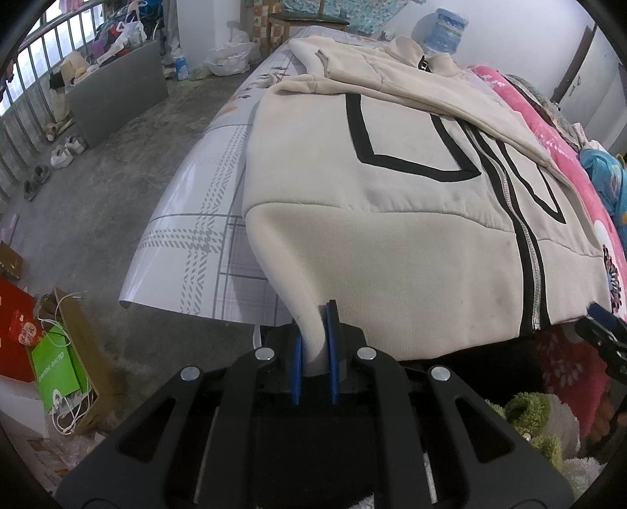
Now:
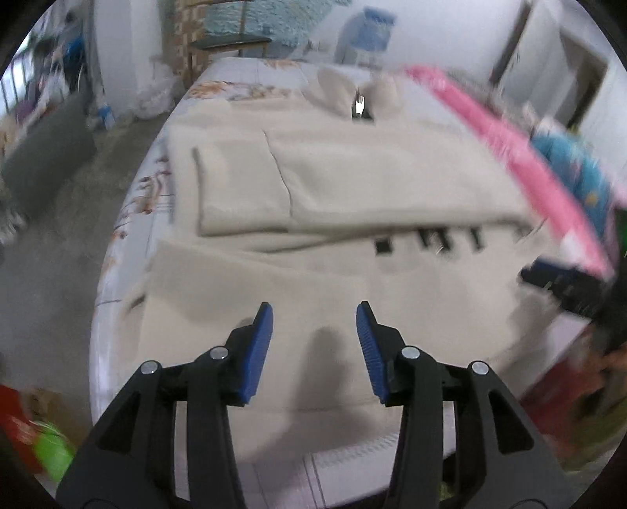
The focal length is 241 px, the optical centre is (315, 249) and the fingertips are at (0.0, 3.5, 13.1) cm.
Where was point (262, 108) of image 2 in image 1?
[356, 49]
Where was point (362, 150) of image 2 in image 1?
[426, 82]
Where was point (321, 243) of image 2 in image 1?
[402, 106]
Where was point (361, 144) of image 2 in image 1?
[426, 79]
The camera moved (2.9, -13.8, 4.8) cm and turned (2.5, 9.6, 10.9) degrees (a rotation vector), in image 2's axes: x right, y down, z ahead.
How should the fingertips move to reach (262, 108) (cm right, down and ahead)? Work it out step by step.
Same point in image 1: (356, 49)
Lens distortion: too large to triangulate
Estimated depth ≈ 26.4 cm
Right of the camera ≈ -6.8 cm
Down from the camera ≈ -18.0 cm
From the fingertips = (right, down, depth) − fingertips = (-6.8, -18.0, 26.4) − (0.0, 3.5, 13.1) = (-6.8, -21.5, 13.3) cm
Would closing now pinch that exact spot? no
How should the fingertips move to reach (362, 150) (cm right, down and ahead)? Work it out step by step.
Same point in image 1: (426, 82)
Lens distortion: too large to triangulate
Estimated depth ≈ 24.8 cm
Right of the camera ≈ 5.2 cm
Down from the camera ≈ -11.0 cm
From the fingertips = (right, down, depth) − fingertips = (5.2, -11.0, 24.8) − (0.0, 3.5, 13.1) = (5.2, -14.5, 11.7) cm
Would closing now pinch that exact spot? no
